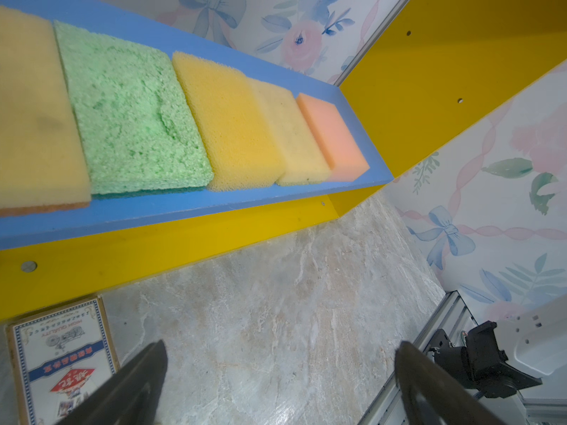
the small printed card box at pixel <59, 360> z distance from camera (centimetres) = 18
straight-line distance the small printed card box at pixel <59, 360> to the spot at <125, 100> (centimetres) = 19
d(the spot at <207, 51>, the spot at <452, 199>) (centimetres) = 71
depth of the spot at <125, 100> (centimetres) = 16
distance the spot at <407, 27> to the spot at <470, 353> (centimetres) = 50
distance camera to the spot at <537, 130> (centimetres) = 55
